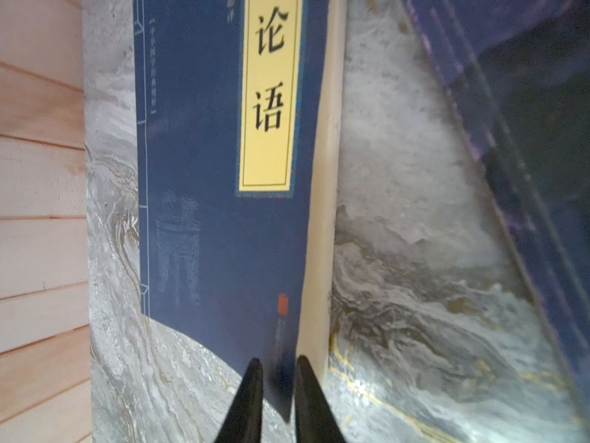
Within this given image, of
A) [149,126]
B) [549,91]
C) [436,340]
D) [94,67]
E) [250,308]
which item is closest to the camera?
[549,91]

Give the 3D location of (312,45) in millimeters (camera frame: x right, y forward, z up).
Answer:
(6, 95, 62)

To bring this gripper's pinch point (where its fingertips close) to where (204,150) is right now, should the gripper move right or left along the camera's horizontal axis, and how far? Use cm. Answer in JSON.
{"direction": "left", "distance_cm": 4.2}

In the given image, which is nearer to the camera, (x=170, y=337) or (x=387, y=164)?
(x=387, y=164)

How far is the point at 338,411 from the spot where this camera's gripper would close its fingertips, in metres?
0.038

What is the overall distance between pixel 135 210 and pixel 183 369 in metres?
0.110

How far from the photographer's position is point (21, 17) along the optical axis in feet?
0.670

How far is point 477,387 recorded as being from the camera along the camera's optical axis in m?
0.085

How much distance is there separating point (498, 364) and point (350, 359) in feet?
0.158

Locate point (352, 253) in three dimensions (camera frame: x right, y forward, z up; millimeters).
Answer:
(22, 101, -12)

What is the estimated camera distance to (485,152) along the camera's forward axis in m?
0.071

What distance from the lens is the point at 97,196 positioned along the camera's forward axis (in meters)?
0.200

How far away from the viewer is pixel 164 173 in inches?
5.98

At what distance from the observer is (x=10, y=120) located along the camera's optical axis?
0.205m

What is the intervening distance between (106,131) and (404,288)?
0.227m

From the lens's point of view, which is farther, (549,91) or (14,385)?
(14,385)

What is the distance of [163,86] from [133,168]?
0.060 meters

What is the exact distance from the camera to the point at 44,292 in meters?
0.238

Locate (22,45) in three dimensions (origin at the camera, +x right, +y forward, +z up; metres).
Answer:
(-0.243, 0.206, 0.147)

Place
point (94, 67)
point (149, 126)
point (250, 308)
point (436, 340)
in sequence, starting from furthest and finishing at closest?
point (94, 67), point (149, 126), point (250, 308), point (436, 340)

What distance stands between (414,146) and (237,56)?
3.37 inches

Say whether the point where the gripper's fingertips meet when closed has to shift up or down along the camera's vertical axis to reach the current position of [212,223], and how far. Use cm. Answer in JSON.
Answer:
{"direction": "up", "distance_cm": 5.1}

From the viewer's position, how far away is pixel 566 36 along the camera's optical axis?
0.061 meters

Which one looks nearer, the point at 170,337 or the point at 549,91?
the point at 549,91

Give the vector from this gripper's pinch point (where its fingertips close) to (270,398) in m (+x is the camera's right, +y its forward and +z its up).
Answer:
(-0.005, 0.020, -0.025)

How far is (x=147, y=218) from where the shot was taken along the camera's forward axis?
16.6cm

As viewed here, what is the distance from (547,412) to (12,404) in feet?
1.340
